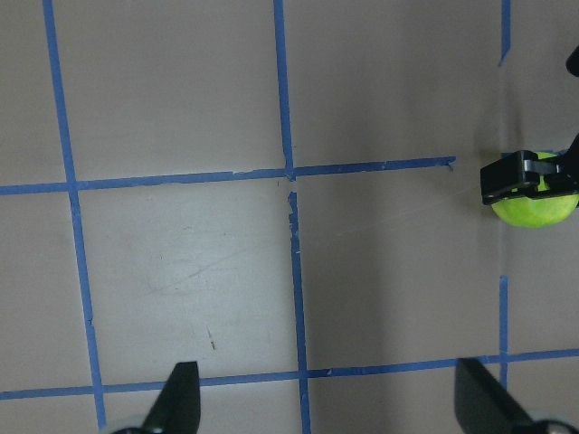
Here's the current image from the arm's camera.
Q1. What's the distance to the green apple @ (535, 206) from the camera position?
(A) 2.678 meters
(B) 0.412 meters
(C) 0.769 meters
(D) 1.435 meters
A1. B

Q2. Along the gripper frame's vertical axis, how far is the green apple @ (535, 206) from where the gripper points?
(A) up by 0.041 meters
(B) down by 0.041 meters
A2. A

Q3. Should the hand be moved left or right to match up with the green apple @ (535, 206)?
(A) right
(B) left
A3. A

